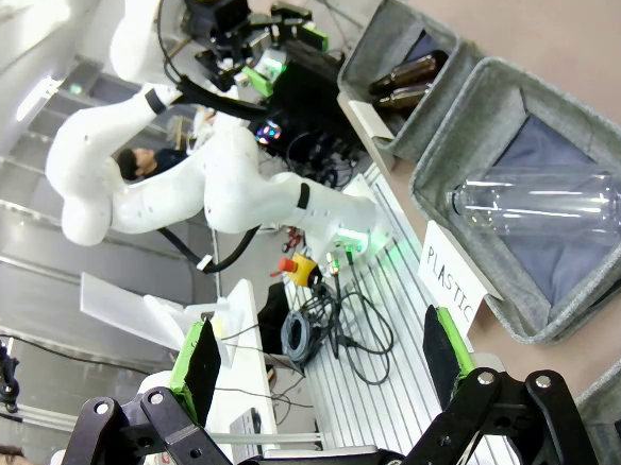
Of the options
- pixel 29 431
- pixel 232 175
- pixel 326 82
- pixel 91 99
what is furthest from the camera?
pixel 91 99

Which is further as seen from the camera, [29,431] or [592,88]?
[29,431]

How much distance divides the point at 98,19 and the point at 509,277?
19.153ft

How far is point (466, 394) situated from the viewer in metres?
0.087

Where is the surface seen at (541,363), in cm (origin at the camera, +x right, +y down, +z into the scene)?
(26.4, 14.9, 37.1)

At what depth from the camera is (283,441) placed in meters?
0.764

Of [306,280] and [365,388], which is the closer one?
[365,388]

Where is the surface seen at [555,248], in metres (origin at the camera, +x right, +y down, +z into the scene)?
(0.288, 0.019, 0.394)

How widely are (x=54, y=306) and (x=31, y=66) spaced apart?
2.423 metres

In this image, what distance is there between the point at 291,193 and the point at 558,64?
0.552 meters

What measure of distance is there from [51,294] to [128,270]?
0.861 metres

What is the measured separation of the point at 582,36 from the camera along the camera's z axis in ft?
1.321

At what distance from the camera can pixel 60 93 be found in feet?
13.140

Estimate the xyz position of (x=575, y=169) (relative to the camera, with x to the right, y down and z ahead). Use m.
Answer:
(0.317, -0.076, 0.385)

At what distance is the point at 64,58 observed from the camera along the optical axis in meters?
3.919

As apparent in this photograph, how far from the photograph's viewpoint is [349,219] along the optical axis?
863 millimetres

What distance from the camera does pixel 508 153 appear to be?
479mm

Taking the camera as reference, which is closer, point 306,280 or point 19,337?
point 306,280

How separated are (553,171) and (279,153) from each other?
7.710 feet

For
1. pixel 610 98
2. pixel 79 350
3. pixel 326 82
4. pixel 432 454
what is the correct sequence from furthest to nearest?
pixel 79 350, pixel 326 82, pixel 610 98, pixel 432 454

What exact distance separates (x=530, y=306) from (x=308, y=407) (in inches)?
26.67

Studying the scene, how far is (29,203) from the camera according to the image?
3.018 meters

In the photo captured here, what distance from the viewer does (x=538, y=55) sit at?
18.39 inches
